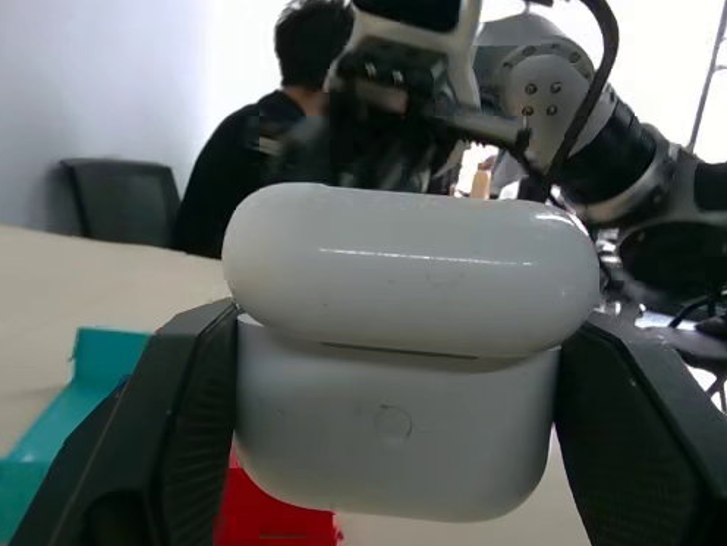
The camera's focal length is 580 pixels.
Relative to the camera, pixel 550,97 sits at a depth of 306 millimetres.
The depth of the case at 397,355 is 82 millimetres.
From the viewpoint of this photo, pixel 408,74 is 217 millimetres away.
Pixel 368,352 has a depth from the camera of 82 millimetres.
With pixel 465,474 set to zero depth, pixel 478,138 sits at 146 millimetres.
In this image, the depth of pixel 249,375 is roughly 85 millimetres.
